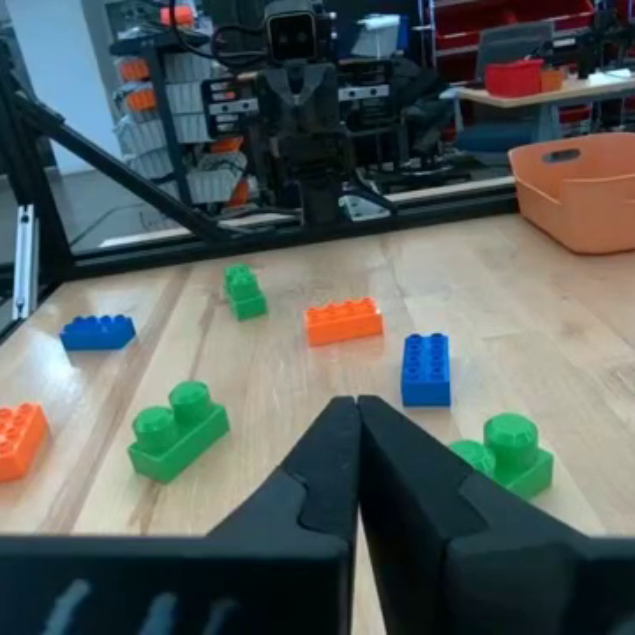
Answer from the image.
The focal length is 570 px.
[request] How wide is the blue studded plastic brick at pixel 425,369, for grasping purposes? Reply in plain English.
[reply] I'd estimate 0.03m.
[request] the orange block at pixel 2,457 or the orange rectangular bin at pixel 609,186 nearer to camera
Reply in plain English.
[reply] I'd say the orange block.
